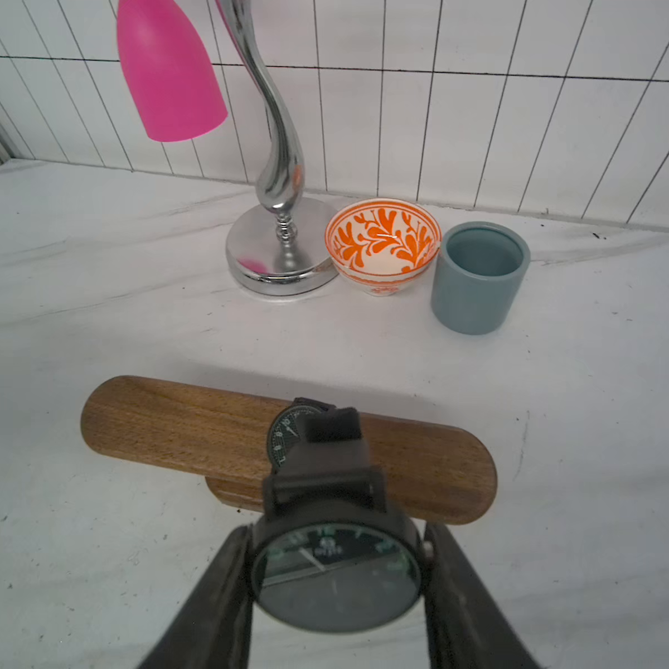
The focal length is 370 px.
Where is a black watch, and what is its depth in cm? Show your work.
Location: (338, 561)
Endpoints: (251, 542), (397, 506)
Apparent size = √((397 − 251)² + (542 − 506)²) = 150 px
True size ≈ 3.2 cm
Depth = focal length × true size ÷ apparent size = 370 × 3.2 ÷ 150 = 7.9 cm
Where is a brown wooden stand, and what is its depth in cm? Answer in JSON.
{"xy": [190, 428], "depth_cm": 23.3}
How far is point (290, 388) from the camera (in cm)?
34.2
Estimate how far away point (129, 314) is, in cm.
40.8
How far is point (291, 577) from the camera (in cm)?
8.1
